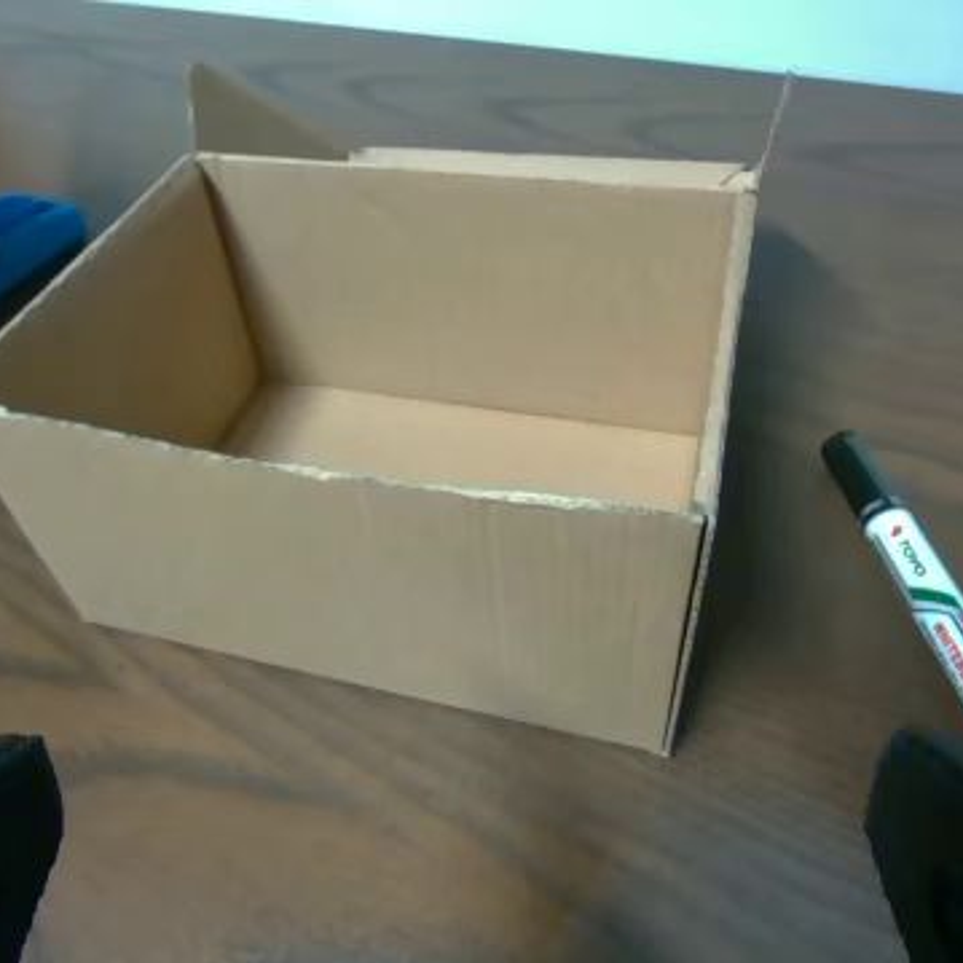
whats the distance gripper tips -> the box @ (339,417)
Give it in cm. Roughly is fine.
26cm
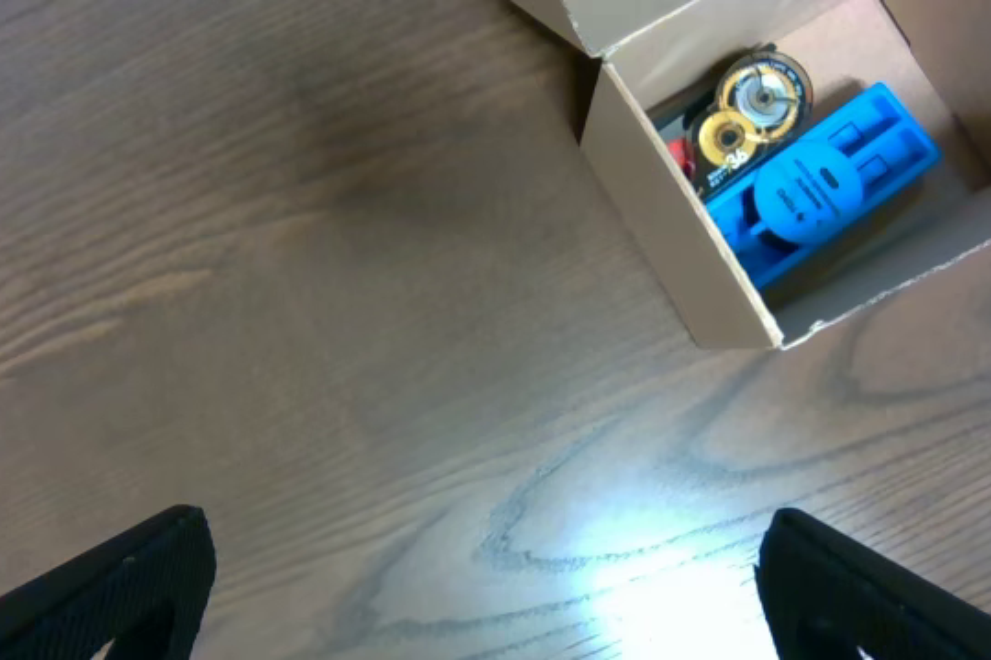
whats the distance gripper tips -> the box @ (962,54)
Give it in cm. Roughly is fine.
36cm
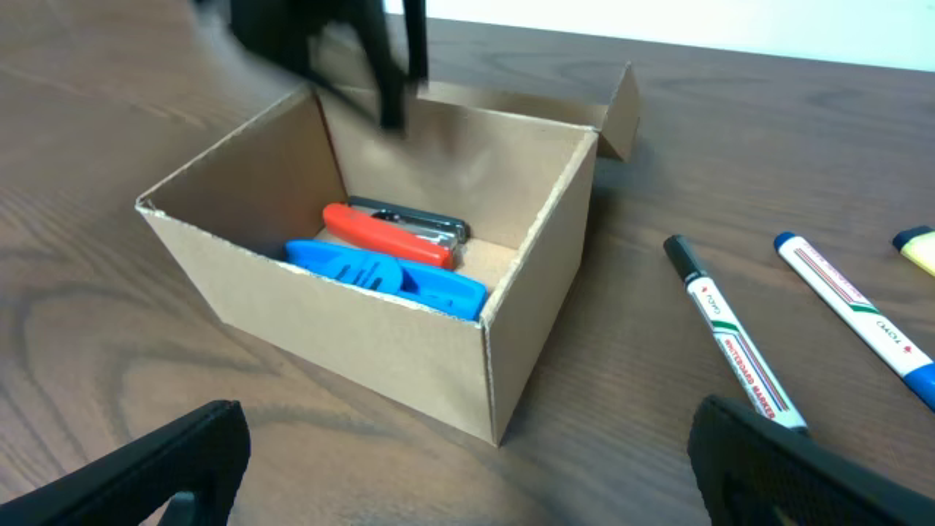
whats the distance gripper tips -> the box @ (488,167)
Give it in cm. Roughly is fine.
21cm
